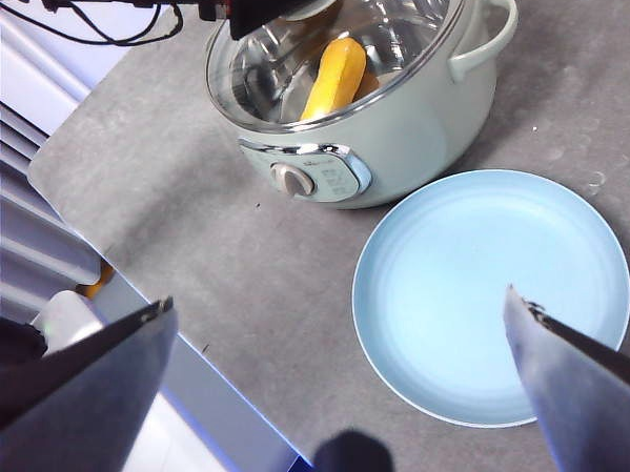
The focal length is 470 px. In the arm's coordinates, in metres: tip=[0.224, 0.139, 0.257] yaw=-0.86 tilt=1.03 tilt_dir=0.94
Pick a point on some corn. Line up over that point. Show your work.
Corn: pixel (334, 76)
Going straight down, the gripper lands at: (470, 453)
Error right in the picture ~ -0.066 m
Error up in the picture ~ 0.310 m
Picture right, in the arm's axes = (cos(yaw), sin(yaw)) = (cos(-0.86), sin(-0.86)) = (0.652, -0.758)
Picture up, in the arm's axes = (-sin(yaw), cos(yaw)) = (0.758, 0.652)
Move = error right * picture right + error up * picture up = -0.066 * (0.652, -0.758) + 0.310 * (0.758, 0.652) = (0.192, 0.252) m
New position = tip + move = (0.224, 0.139) + (0.192, 0.252) = (0.416, 0.391) m
Length of the move = sqrt(0.192**2 + 0.252**2) = 0.317 m
Already lined up (within 0.02 m)? 0.317 >= 0.02, so no
